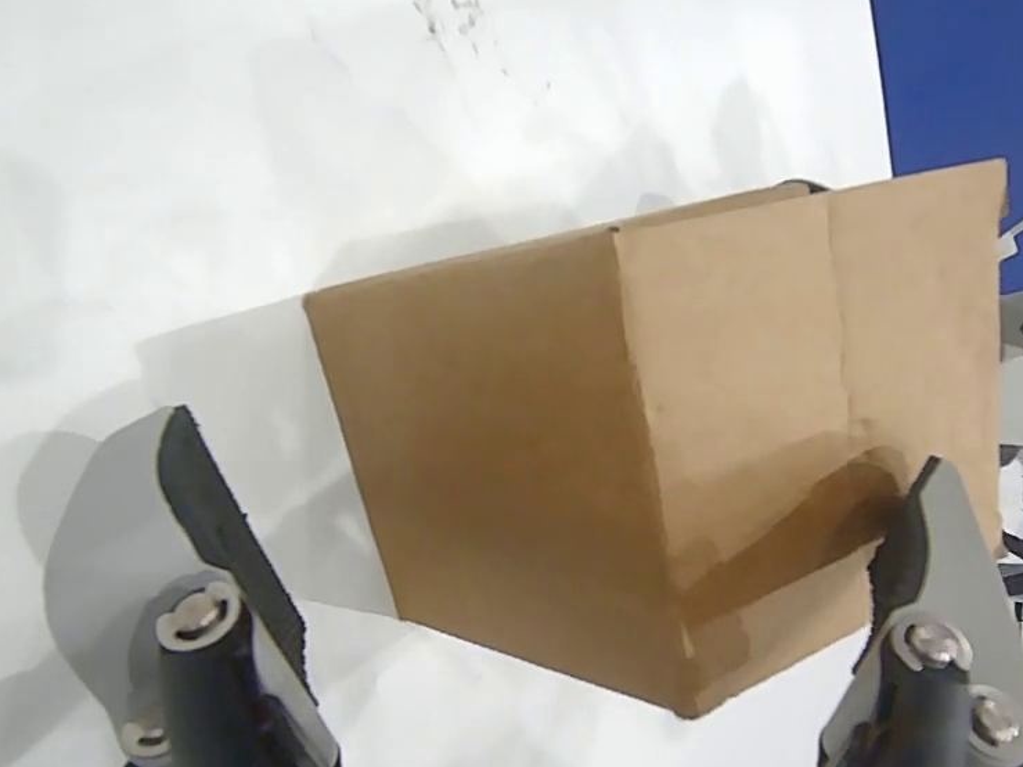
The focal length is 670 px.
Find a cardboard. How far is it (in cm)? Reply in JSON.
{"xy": [638, 454], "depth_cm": 9.4}
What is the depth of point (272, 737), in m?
0.068
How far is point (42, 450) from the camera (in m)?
0.105
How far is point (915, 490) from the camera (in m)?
0.110
